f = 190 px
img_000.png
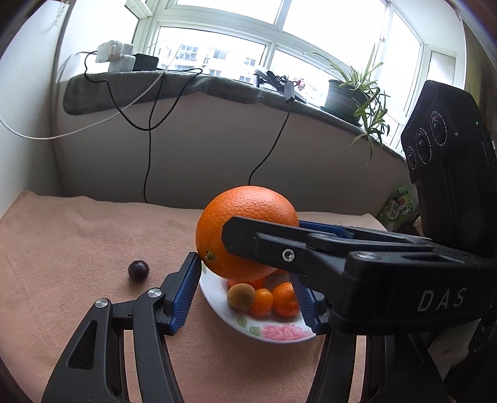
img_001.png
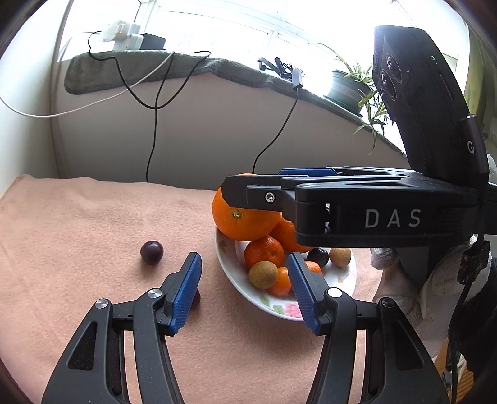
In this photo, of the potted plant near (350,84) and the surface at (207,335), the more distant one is the potted plant near (350,84).
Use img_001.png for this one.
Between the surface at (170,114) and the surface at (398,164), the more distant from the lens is the surface at (398,164).
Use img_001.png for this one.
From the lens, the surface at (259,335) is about 14cm away.
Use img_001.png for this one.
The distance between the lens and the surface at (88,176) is 33cm.
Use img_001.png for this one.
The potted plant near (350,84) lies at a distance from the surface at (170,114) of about 48cm.
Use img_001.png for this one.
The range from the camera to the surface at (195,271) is 11cm.
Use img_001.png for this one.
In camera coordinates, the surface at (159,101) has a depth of 29cm.
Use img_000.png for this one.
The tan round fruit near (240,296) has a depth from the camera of 15cm.
